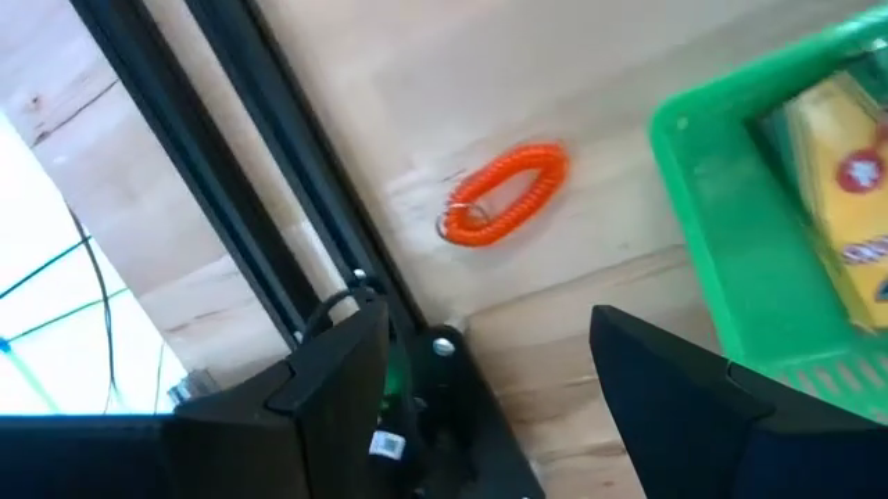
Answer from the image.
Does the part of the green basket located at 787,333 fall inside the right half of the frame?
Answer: Yes.
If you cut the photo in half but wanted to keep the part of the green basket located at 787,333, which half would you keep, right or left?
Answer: Right.
